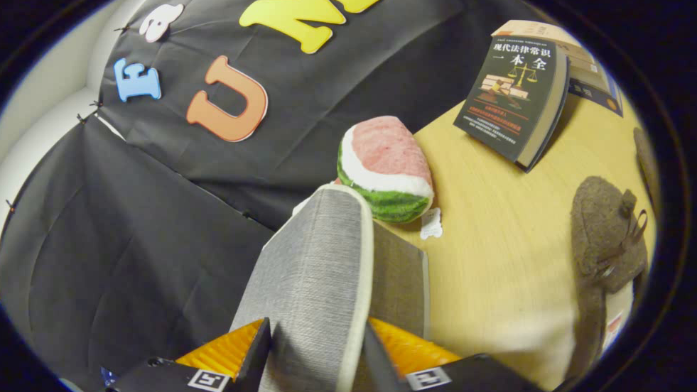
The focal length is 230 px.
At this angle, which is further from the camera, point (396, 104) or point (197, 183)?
point (197, 183)

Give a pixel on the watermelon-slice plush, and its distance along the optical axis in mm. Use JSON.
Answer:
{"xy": [388, 170], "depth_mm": 337}

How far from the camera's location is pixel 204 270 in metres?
0.73

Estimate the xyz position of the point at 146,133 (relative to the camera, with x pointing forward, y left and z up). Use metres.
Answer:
(0.720, 0.932, 0.385)

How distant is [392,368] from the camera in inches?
2.72

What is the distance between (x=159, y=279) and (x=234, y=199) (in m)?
0.52

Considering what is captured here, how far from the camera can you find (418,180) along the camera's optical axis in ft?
1.04

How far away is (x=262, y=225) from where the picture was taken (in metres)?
0.96

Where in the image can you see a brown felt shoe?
(606, 236)

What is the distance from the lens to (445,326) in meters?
0.22

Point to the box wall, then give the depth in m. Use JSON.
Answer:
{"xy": [400, 278], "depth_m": 0.223}

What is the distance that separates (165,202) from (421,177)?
3.190 feet

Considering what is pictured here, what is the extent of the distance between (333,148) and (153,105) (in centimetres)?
84.7

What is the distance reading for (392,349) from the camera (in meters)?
0.09

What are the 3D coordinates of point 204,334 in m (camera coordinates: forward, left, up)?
(0.607, 0.556, -0.621)

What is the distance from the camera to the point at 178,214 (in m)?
0.76

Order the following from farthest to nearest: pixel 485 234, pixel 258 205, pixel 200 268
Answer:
pixel 258 205
pixel 200 268
pixel 485 234

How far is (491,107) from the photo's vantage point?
306 mm

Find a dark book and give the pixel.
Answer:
[514,99]

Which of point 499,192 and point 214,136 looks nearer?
point 499,192

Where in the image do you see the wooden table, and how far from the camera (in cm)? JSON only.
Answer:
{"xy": [499, 256], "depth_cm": 23.3}

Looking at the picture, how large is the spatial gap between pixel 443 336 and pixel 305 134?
0.70 meters
